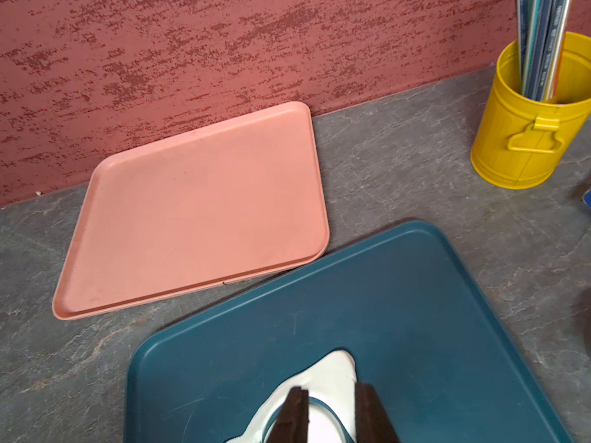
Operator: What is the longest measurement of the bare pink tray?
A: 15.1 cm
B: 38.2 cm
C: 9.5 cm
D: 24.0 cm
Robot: B: 38.2 cm
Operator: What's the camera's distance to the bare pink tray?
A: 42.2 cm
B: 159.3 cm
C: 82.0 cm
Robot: A: 42.2 cm
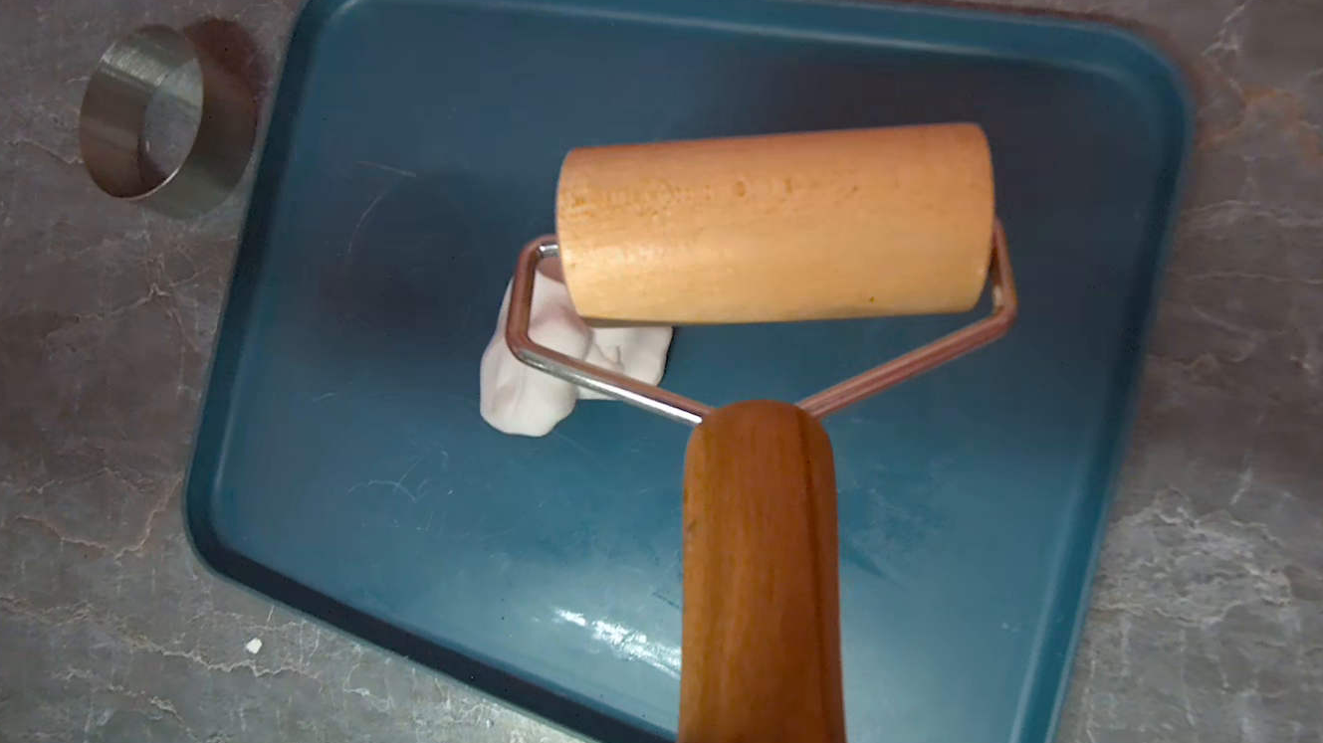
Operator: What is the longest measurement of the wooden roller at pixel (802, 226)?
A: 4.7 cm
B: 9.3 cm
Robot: B: 9.3 cm
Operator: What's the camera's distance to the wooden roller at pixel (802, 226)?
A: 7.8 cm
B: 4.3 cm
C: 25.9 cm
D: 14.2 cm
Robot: D: 14.2 cm
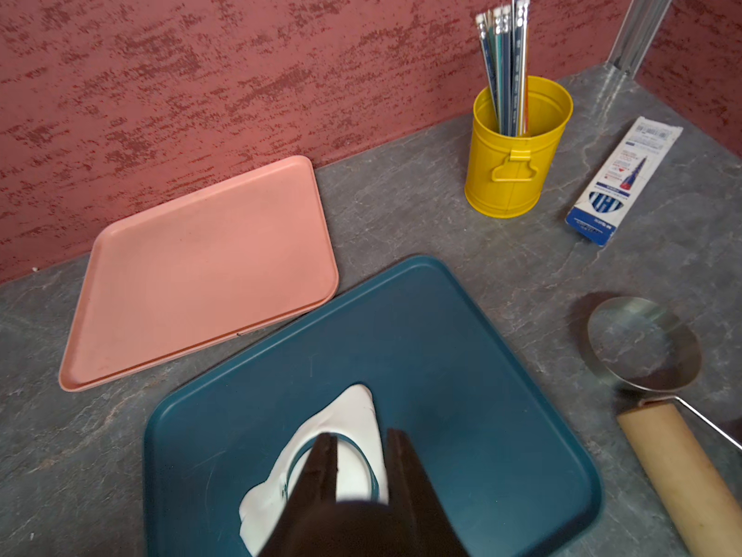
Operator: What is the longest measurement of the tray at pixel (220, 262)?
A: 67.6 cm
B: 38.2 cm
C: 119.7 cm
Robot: B: 38.2 cm
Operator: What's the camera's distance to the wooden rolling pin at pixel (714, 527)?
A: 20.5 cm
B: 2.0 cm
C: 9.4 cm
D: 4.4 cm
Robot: A: 20.5 cm
